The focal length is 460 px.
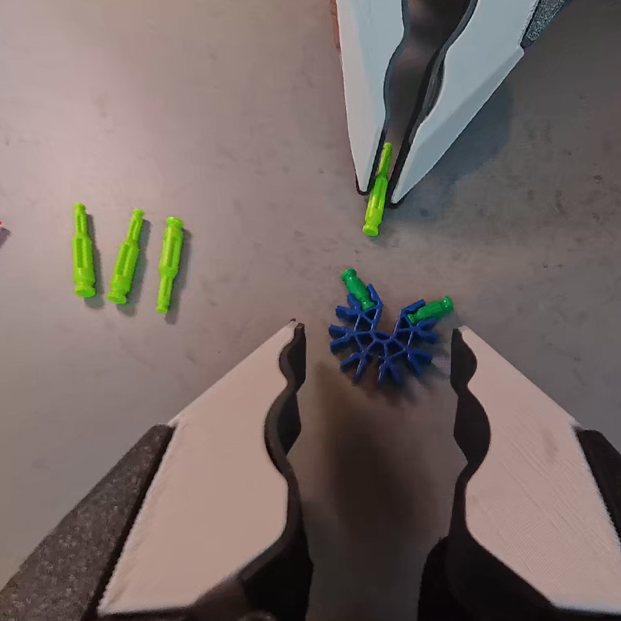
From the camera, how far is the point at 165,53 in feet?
0.76

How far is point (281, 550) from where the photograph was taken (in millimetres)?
66

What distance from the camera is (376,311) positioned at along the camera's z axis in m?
0.16

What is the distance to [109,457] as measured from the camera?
15.3 centimetres

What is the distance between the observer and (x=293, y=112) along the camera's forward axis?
0.21 metres

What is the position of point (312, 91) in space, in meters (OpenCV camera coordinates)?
(0.005, -0.091, 0.218)

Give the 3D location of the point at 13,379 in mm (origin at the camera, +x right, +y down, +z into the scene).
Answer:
(-95, 25, 168)

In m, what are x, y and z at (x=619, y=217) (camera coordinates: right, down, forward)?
(0.129, -0.038, 0.178)

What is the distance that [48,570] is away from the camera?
6.9 centimetres

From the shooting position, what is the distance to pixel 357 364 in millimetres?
158

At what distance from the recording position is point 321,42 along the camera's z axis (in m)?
0.23

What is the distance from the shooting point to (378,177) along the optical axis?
0.600 feet
